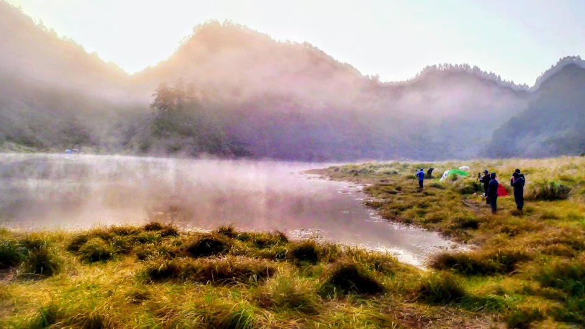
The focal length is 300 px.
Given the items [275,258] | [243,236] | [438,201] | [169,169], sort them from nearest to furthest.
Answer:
[275,258]
[243,236]
[438,201]
[169,169]

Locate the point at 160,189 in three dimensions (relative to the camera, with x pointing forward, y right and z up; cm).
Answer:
(2723, -1179, -226)

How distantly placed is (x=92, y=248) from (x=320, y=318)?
7.49 meters

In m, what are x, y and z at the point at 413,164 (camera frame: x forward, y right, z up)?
(68.56, 27.22, -0.07)

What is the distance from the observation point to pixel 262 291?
21.2 ft

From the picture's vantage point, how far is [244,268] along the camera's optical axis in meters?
7.98

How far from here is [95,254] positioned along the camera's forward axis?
9.15 metres

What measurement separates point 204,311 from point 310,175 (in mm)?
49488

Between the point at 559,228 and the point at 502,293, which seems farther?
the point at 559,228

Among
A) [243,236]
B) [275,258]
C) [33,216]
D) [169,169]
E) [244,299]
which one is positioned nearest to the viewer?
[244,299]

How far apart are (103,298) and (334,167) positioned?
69818mm

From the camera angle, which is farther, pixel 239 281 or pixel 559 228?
pixel 559 228

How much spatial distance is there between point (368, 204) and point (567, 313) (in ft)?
54.3

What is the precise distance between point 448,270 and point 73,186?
1148 inches

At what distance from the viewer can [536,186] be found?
2072 cm

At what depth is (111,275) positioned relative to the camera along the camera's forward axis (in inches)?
295

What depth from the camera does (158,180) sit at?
34.9 m

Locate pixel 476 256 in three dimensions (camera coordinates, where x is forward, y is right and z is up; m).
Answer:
(9.45, 5.72, -2.86)

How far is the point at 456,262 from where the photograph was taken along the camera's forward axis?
9.40 m

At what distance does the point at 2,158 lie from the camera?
57625mm

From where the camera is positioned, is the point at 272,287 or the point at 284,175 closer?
the point at 272,287

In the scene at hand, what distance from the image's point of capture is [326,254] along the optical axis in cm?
993

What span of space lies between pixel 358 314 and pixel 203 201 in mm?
17797
